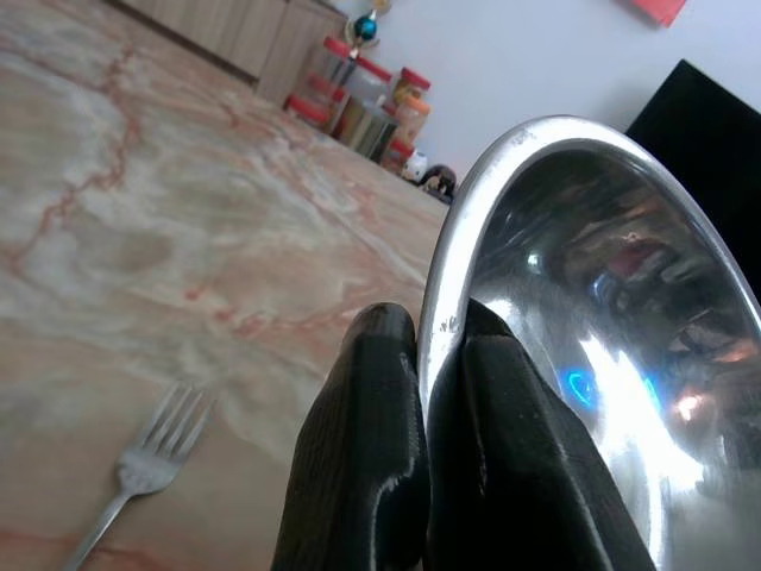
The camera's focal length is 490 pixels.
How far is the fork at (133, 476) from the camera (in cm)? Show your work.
Physical size ≈ 1.9 cm
Edges: (116, 465), (156, 491)
Apparent size = √((156 − 116)² + (491 − 465)²) = 48 px
Distance from the camera = focal length × physical size / apparent size = 490 × 1.9 / 48 = 19.4 cm
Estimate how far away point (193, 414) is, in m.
0.23
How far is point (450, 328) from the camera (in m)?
0.08
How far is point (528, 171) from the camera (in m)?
0.12
